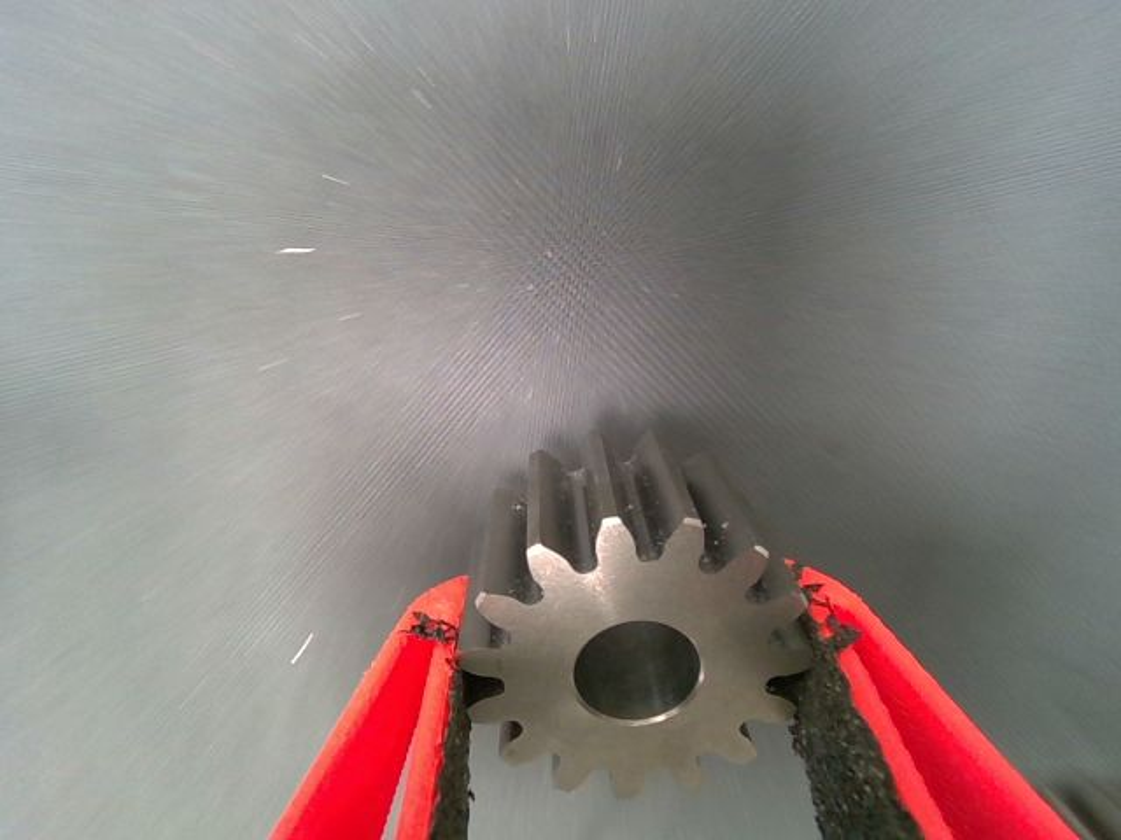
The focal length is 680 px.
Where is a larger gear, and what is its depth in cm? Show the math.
Pixel: (636, 604)
Edges: (482, 587), (807, 651)
Apparent size = sqrt((807 - 482)^2 + (651 - 587)^2) = 331 px
Actual size ≈ 3.8 cm
Depth = focal length * actual size / apparent size = 680 * 3.8 / 331 = 7.8 cm
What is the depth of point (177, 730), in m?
0.121
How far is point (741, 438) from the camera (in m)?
0.108
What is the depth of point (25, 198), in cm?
9.3
